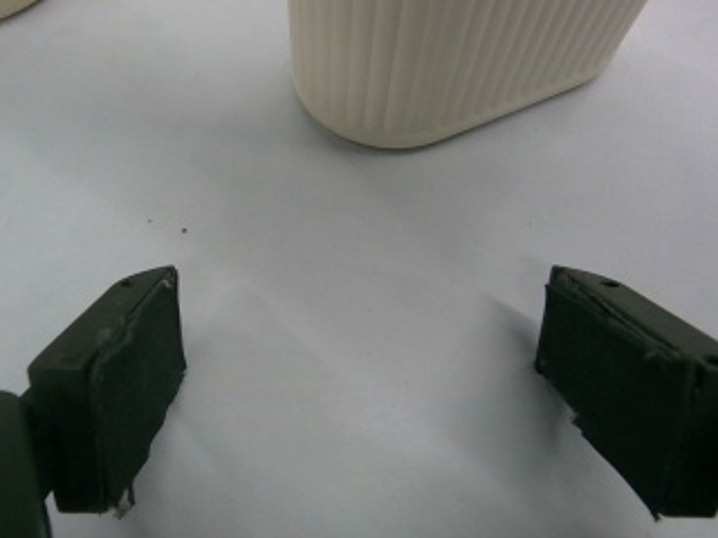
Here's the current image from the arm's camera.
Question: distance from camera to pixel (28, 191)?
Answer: approximately 118 mm

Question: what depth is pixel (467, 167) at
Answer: approximately 129 mm

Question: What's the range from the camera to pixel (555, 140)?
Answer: approximately 134 mm

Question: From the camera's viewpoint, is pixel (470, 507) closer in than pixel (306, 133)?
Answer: yes

